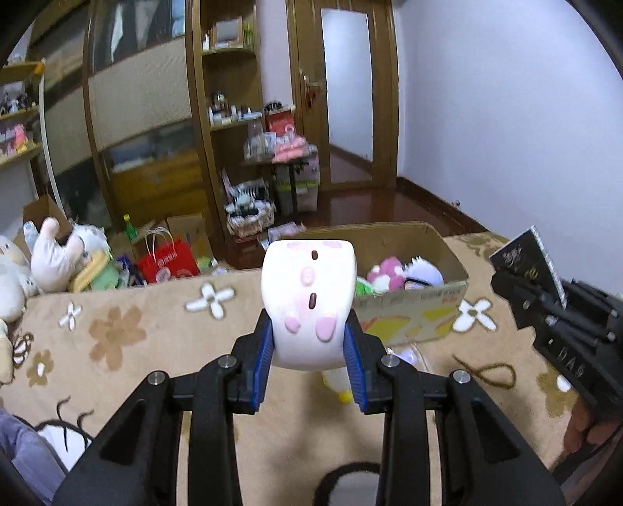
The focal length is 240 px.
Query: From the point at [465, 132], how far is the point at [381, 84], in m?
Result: 0.85 metres.
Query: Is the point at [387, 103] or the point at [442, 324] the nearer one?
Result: The point at [442, 324].
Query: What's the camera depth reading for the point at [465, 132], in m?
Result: 1.17 metres.
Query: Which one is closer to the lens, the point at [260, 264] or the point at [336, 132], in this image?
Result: The point at [260, 264].
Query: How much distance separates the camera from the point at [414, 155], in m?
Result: 1.81 metres.
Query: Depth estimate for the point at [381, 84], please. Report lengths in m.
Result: 1.58 metres.
